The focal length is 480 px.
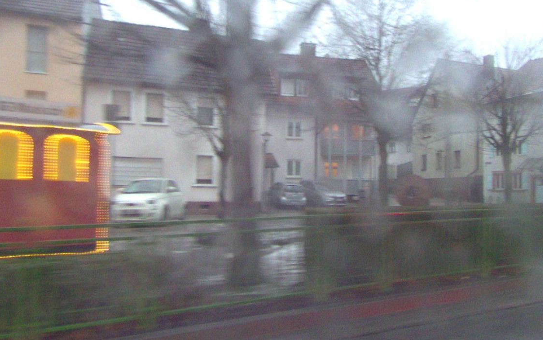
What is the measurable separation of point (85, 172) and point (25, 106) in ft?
4.83

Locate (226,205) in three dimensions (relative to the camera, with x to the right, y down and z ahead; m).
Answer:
(-0.58, 0.42, 6.00)

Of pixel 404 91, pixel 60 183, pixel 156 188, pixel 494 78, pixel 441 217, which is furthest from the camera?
pixel 494 78

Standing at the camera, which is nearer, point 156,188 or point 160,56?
point 160,56

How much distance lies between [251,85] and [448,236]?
3400mm

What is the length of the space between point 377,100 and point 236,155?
15185 mm

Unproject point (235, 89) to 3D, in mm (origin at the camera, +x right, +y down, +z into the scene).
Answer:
(-451, -975, 6022)

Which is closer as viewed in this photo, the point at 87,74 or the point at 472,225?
the point at 472,225

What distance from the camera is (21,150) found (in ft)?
23.0

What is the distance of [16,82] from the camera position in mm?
21271

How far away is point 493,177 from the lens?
3576 centimetres

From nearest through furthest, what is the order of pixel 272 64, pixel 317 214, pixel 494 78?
pixel 317 214
pixel 272 64
pixel 494 78

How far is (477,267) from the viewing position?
7135mm

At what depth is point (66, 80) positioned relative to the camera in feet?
72.4

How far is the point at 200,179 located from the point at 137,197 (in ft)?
35.5

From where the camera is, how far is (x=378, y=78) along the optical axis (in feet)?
66.1

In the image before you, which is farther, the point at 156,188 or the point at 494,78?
the point at 494,78

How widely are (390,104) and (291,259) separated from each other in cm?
1260

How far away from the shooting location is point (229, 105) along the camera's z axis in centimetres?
601

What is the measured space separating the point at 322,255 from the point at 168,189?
10478mm

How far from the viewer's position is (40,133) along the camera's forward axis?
23.5 feet

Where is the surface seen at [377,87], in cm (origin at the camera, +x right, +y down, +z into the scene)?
(442, -329, 2015)

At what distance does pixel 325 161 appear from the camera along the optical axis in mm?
35279
